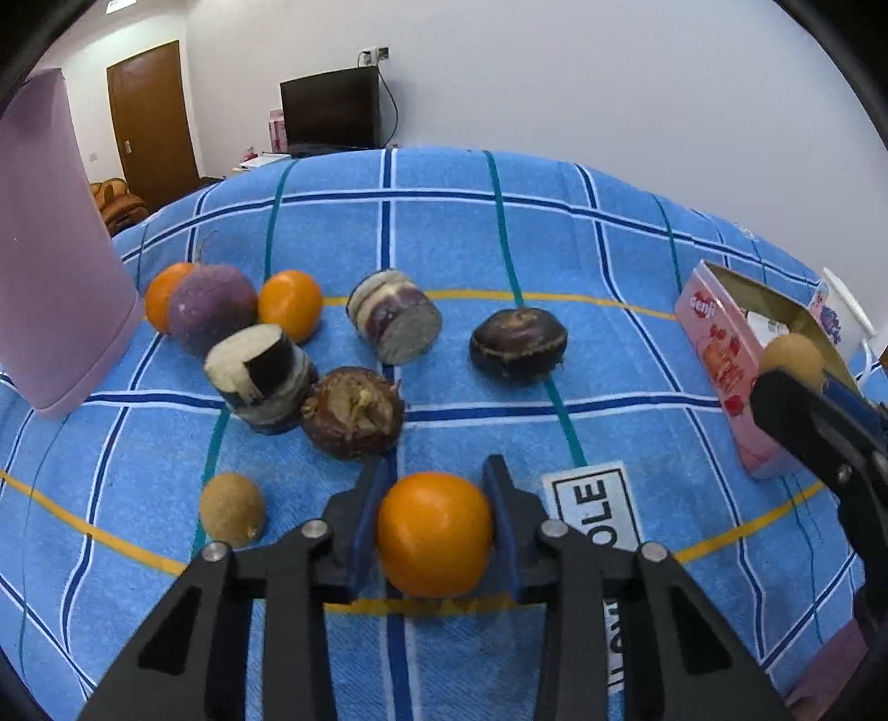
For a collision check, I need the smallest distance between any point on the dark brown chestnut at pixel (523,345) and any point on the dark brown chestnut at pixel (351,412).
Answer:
4.1 centimetres.
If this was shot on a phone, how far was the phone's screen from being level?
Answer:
43°.
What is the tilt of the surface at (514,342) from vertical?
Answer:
71°.
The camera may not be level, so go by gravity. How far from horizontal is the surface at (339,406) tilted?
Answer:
15°.
